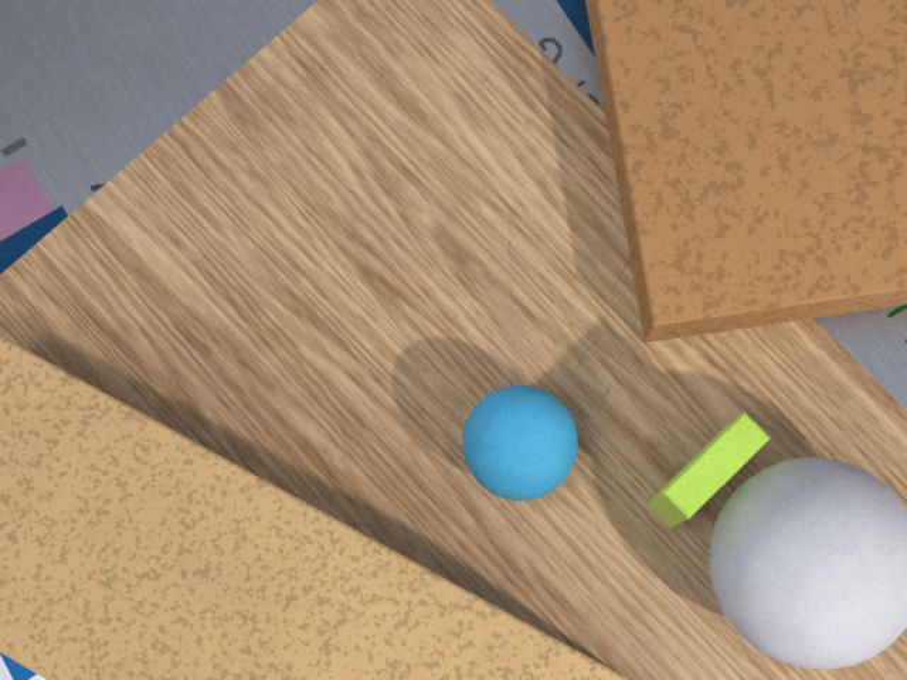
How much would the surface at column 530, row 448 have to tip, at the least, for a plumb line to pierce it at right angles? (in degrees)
Around 16°

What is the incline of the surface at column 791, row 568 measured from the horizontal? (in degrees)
Around 23°

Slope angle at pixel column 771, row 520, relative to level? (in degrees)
Around 39°

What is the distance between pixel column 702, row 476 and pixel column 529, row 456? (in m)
Around 0.056 meters

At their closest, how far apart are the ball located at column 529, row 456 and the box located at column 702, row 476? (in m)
Around 0.028 meters

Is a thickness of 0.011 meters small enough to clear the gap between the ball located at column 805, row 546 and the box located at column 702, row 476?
No

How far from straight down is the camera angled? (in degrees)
Around 11°

